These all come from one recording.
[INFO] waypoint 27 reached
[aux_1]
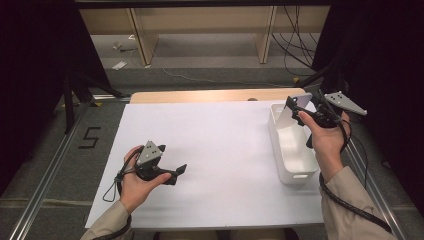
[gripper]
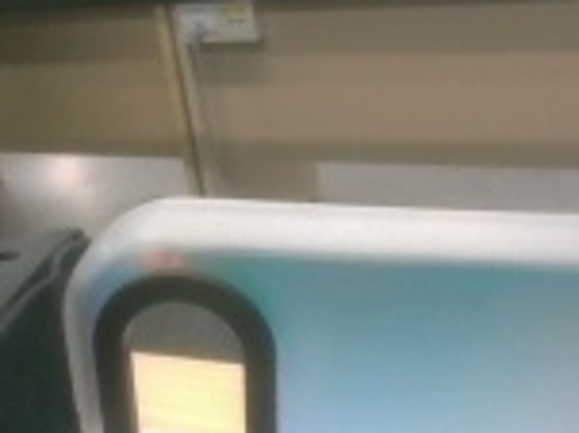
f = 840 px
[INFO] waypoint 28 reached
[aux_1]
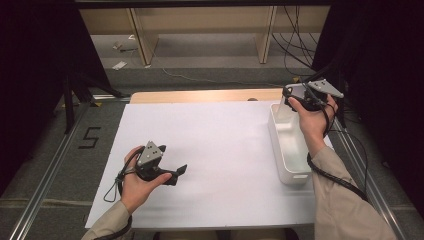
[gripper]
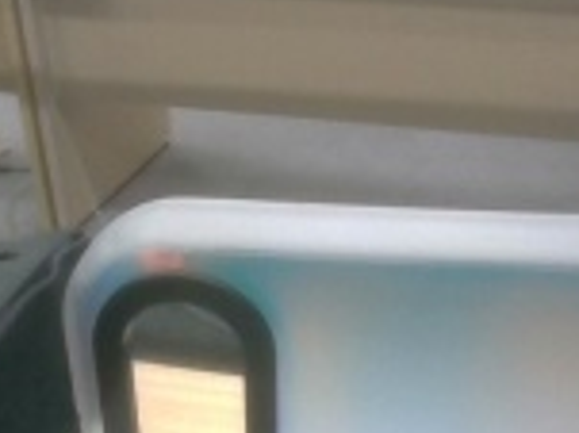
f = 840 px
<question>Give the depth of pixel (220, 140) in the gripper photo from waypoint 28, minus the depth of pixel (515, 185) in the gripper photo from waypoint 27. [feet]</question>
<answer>1.9 ft</answer>
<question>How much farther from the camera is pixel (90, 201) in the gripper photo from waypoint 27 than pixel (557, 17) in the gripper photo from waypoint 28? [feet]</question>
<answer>4.0 ft</answer>
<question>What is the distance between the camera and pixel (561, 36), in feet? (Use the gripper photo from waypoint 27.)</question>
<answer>4.8 ft</answer>
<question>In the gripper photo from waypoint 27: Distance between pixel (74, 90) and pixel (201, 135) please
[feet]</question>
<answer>1.0 ft</answer>
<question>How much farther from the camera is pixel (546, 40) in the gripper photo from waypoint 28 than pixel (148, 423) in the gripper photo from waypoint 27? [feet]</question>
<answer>3.0 ft</answer>
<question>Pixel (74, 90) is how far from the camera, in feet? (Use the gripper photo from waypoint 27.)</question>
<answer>6.2 ft</answer>
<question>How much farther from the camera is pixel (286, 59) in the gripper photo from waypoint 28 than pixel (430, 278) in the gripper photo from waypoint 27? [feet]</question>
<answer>4.9 ft</answer>
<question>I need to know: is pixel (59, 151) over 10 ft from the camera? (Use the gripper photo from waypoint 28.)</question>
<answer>no</answer>
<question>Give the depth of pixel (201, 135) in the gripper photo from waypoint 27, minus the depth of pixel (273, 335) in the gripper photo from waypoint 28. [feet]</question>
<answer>5.8 ft</answer>
